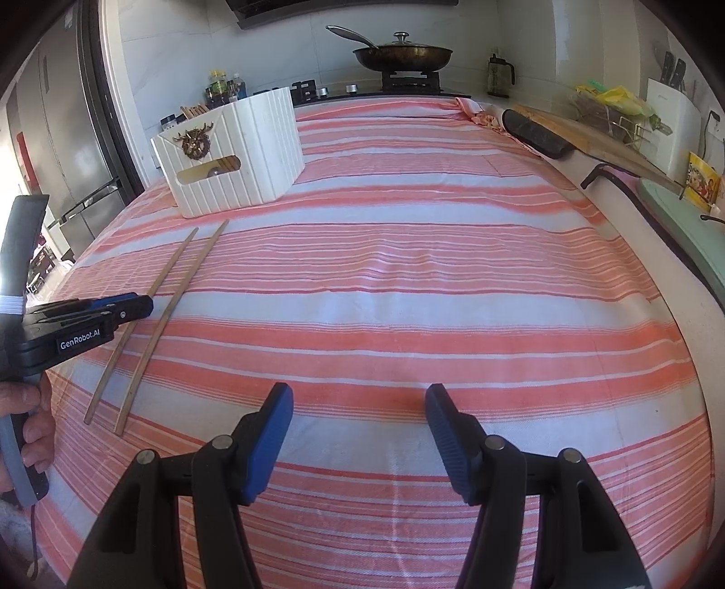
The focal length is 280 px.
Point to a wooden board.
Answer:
(589,135)

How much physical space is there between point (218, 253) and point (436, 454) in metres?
0.233

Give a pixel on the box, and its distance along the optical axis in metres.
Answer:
[236, 150], 0.231 metres

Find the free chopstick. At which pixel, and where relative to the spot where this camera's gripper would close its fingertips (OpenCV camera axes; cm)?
(159,328), offset (-15.2, -2.5, 4.4)

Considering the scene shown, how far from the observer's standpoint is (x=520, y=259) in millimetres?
181

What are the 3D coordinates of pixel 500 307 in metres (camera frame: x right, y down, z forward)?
(0.088, -0.004, 0.155)

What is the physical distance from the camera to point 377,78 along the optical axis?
0.864 m

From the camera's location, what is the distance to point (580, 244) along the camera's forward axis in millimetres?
182

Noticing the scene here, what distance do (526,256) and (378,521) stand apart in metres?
0.199

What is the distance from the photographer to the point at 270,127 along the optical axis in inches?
9.28

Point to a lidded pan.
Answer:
(403, 56)

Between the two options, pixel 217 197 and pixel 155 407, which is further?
pixel 217 197

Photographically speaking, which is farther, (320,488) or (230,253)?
(230,253)

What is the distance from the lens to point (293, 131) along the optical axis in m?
0.291

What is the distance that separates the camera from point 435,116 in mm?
506

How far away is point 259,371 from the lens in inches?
5.73

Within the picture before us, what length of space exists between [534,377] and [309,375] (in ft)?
0.395

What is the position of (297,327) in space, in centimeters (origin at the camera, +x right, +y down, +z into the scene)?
(-3.6, 0.8, 16.3)

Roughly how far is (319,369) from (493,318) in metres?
0.104

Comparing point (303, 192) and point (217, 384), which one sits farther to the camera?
point (303, 192)

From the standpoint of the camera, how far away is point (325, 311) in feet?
0.554

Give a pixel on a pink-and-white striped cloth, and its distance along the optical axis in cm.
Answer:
(408, 281), 17.8 cm
